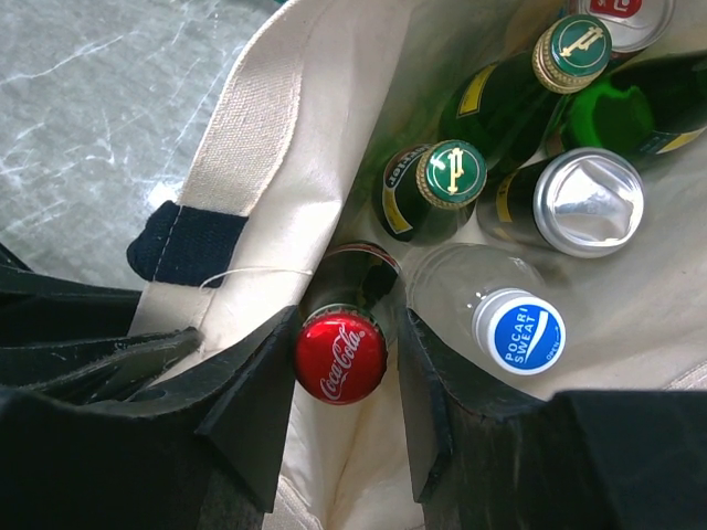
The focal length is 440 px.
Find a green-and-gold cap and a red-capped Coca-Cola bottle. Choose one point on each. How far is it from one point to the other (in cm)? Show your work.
Green-and-gold cap: pixel (450, 168), depth ~ 17.6 cm
Red-capped Coca-Cola bottle: pixel (347, 308), depth ~ 13.0 cm
Gap across the image ~ 6.6 cm
Depth gap = 17.6 - 13.0 = 4.6 cm
Straight-line distance = sqrt(gap across the image**2 + depth gap**2) = sqrt(6.6**2 + 4.6**2) = 8.0 cm
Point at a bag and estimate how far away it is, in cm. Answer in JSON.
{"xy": [315, 63], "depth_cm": 14.3}
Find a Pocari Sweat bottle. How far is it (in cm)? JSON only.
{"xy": [475, 293], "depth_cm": 19.1}
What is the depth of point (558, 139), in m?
0.314
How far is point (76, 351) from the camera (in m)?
0.143
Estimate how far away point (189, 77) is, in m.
0.360
